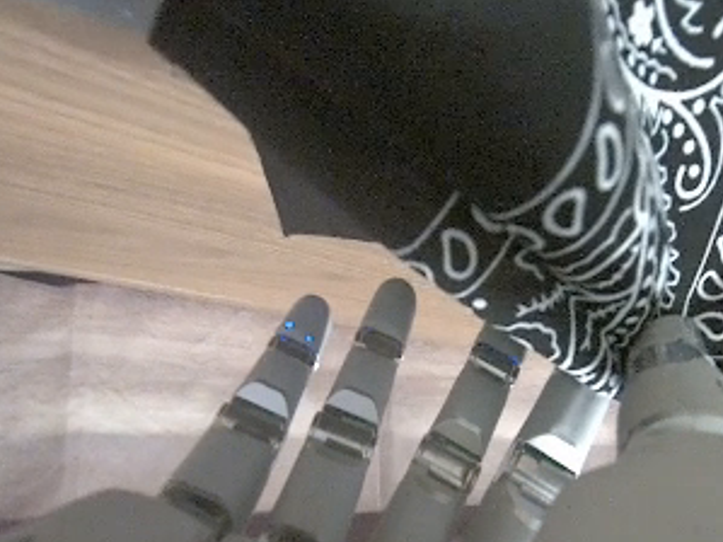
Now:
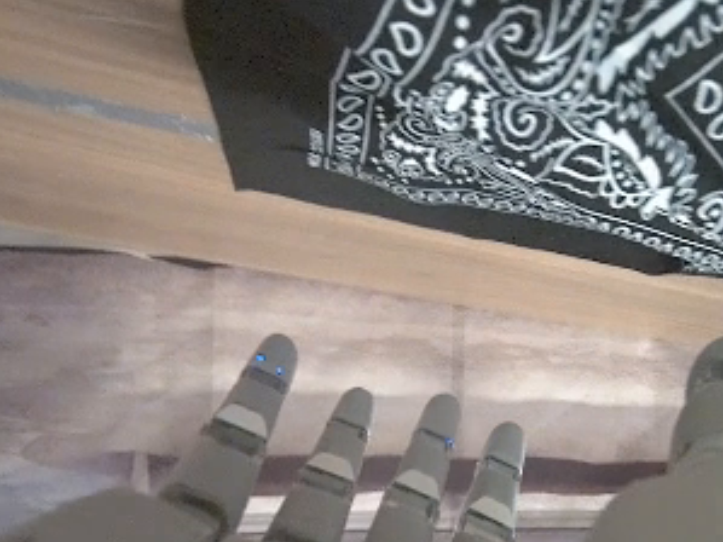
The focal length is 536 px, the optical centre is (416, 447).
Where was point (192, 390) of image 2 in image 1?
[39, 434]
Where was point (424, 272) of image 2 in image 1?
[333, 272]
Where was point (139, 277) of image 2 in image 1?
out of view
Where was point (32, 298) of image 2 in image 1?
out of view
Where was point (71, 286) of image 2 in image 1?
out of view
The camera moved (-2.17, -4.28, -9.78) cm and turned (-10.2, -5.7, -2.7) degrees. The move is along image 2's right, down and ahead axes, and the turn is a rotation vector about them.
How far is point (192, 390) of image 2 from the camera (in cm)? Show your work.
Same point in image 1: (39, 434)
Lens distortion: small
Without the rotation = (39, 434) rotated by (10.2, 5.7, 2.7) degrees = (110, 325)
Parallax in x = 110 - 192 = -82 px
Pixels from centre = 110 - 416 = -306 px
Depth = (focal length * move right - pixels from centre * move ahead) / parallax = (536 * (-2.17) - (-306) * (-9.78)) / (-82) = (-1163.12 - 2992.68) / (-82) = -4155.8 / (-82) = 50.7 cm
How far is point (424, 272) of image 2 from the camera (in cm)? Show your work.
Same point in image 1: (333, 272)
Lens distortion: small, but non-square pixels can throw off triangulation
Depth by eye ≈ 44.5 cm
